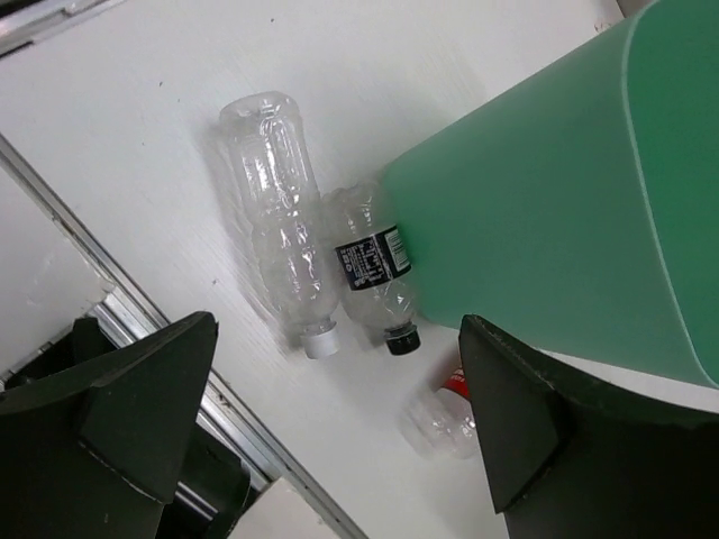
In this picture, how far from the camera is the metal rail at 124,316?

13.2 in

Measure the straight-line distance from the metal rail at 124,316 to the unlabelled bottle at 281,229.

5.4 in

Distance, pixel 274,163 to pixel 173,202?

3.6 in

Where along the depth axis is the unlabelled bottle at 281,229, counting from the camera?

13.4 in

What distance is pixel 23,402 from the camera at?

2.9 in

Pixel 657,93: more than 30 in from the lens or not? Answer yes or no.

No

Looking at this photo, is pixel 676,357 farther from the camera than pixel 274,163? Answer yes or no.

No

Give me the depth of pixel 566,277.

9.7 in

